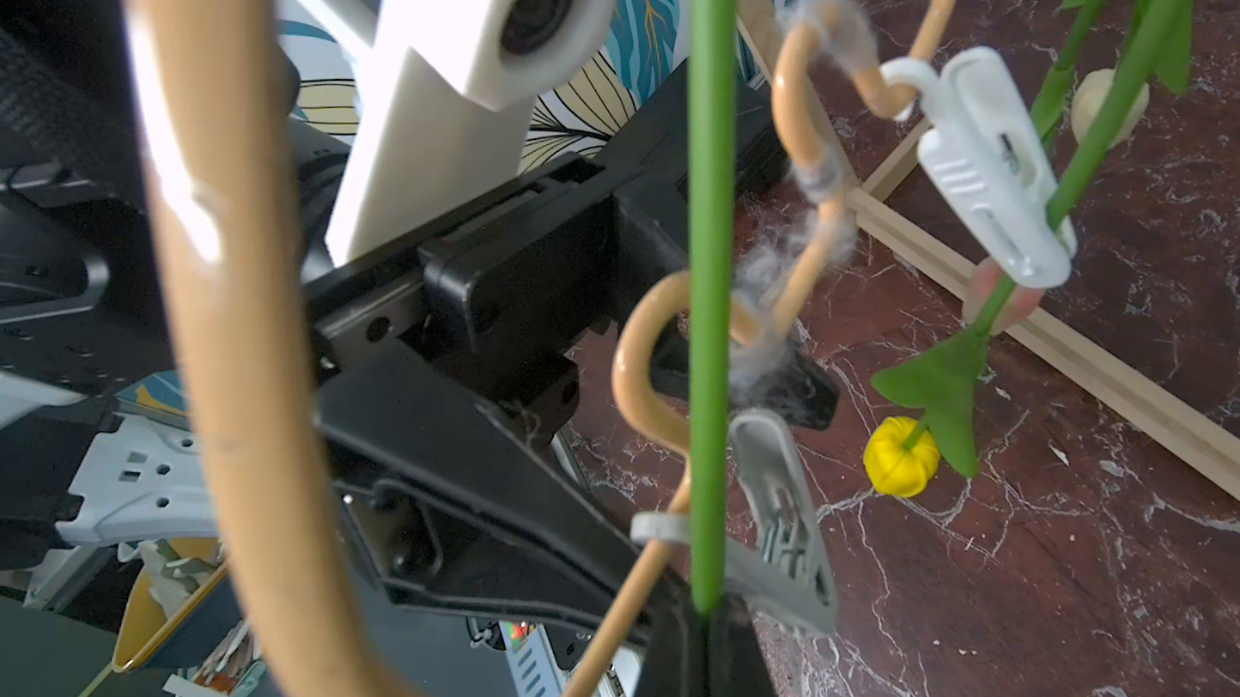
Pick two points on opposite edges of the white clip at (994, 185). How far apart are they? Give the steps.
Physical size ≈ 5.7 cm
Edge pixels: (943, 66), (1039, 288)
Size in pixels = √((1039 − 943)² + (288 − 66)²) = 242 px
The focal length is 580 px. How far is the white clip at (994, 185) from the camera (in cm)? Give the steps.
Distance from the camera = focal length × physical size ÷ size in pixels = 580 × 5.7 ÷ 242 = 13.7 cm
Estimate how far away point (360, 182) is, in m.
0.127
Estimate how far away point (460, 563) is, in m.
0.136
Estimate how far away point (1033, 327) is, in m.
0.379
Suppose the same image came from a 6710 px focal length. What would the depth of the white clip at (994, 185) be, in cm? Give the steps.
Distance from the camera = focal length × physical size ÷ size in pixels = 6710 × 5.7 ÷ 242 = 158.0 cm
